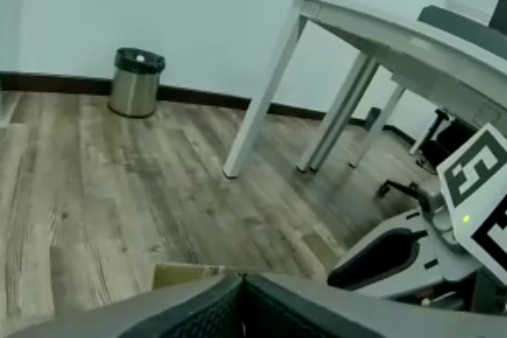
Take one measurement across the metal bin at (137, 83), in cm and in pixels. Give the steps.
Actual size ≈ 22.2 cm
Edge pixels: (113, 80), (159, 86)
Size in the image = √((159 - 113)² + (86 - 80)²) = 46 px
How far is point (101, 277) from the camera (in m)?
0.52
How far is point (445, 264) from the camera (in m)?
0.14
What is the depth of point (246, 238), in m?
0.81
